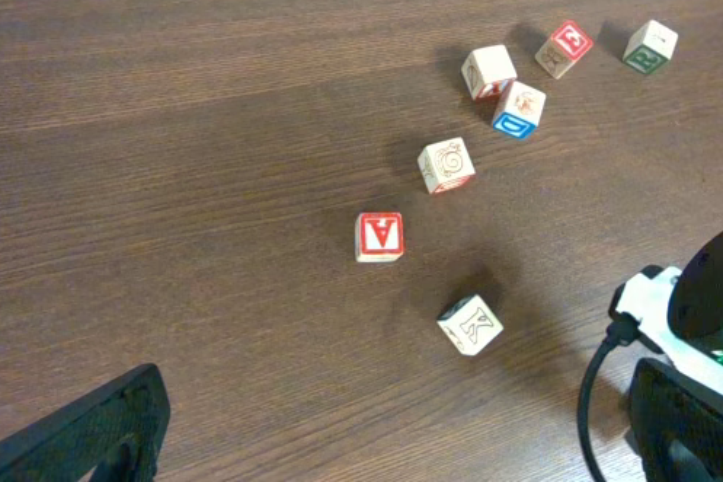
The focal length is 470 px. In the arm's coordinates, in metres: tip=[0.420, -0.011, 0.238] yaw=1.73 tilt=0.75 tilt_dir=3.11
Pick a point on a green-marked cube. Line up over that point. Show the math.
Green-marked cube: at (650, 47)
Going straight down, the gripper lands at: (336, 363)
Gap right in the picture ≈ 0.267 m
Gap up in the picture ≈ 0.273 m
Picture right, in the arm's axes = (cos(yaw), sin(yaw)) = (cos(1.73), sin(1.73)) = (-0.159, 0.987)
Picture up, in the arm's axes = (-sin(yaw), cos(yaw)) = (-0.987, -0.159)
Move = gap right * picture right + gap up * picture up = 0.267 * (-0.159, 0.987) + 0.273 * (-0.987, -0.159) = (-0.312, 0.220) m
New position = tip + move = (0.420, -0.011) + (-0.312, 0.220) = (0.108, 0.209) m
Distance to move = sqrt((-0.312)^2 + 0.220^2) = 0.382 m
Already lined up (within 0.02 m)? 0.382 >= 0.02, so no
